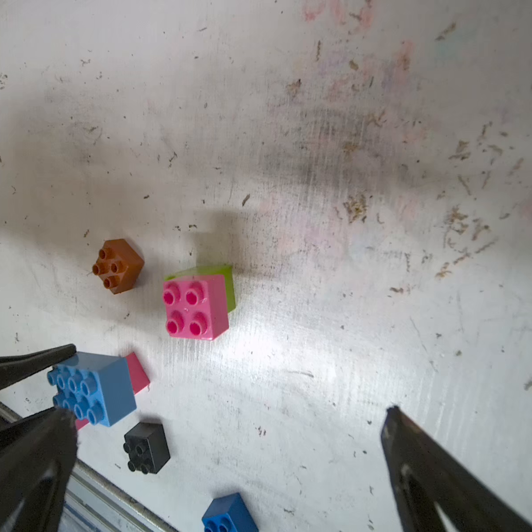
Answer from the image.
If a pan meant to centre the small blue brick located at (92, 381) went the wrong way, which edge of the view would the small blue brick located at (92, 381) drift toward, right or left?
Left
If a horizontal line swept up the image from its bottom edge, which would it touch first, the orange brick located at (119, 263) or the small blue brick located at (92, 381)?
The small blue brick
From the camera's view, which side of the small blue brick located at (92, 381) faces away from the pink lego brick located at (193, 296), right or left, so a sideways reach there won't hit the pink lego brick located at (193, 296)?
Left
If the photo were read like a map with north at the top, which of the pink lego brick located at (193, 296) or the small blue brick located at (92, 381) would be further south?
The small blue brick
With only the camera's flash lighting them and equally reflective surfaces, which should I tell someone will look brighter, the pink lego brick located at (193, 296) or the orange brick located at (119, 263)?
The pink lego brick
